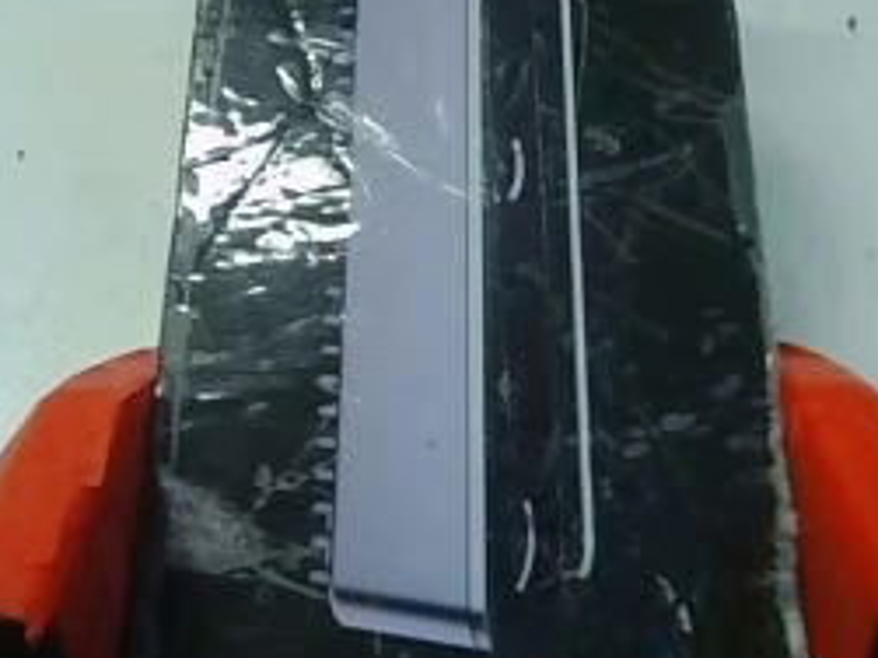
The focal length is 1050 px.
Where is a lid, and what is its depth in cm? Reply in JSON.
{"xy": [463, 260], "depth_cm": 10.7}
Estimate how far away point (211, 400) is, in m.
0.10
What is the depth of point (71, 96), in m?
0.15
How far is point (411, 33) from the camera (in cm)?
11.6
